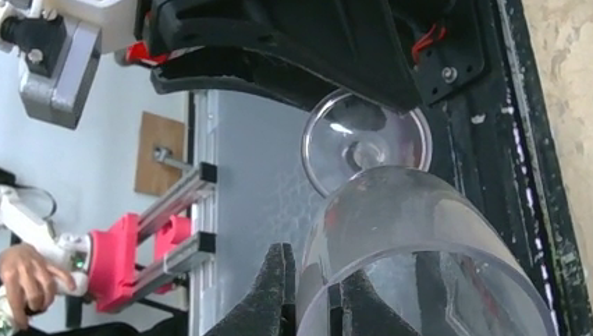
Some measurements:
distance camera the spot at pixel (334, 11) Depth: 27.4 centimeters.
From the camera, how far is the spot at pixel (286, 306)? Somewhere near 9.9 centimeters.
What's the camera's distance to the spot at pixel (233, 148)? 87.3 centimeters from the camera.
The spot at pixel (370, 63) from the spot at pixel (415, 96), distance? approx 2.7 centimeters
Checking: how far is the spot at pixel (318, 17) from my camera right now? Close to 27.2 centimeters.
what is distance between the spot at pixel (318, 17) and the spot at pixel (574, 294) They're about 26.0 centimeters apart.
